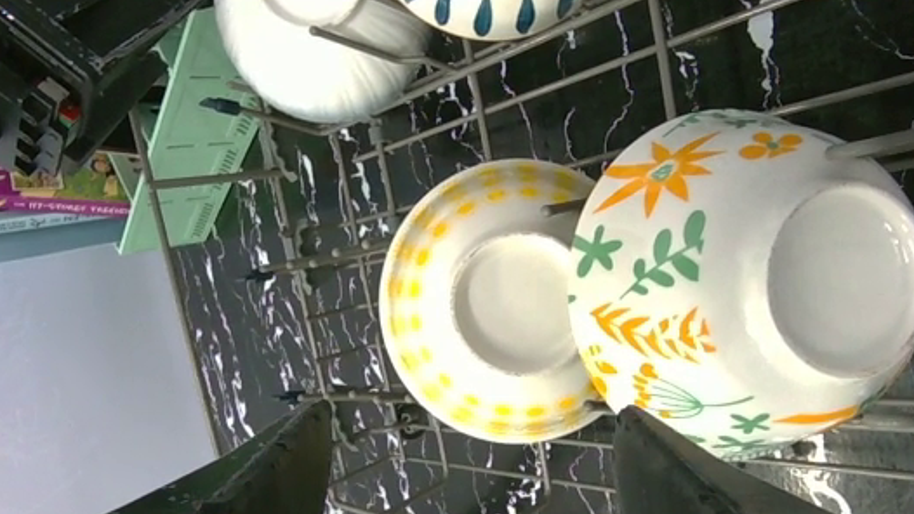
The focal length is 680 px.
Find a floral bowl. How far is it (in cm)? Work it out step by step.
Pixel: (751, 282)
Edge pixels: (582, 212), (910, 354)
Size in pixels = √((910 - 582)² + (354 - 212)²) = 357 px
True size ≈ 10.1 cm
Distance from the camera = focal length × true size / size in pixels = 680 × 10.1 / 357 = 19.2 cm
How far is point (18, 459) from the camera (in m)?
0.719
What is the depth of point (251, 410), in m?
0.750
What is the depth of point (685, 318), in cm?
18.8
